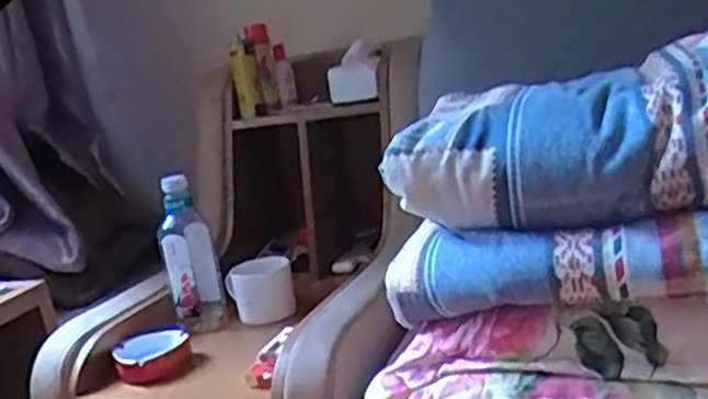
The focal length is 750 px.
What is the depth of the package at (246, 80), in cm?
140.4
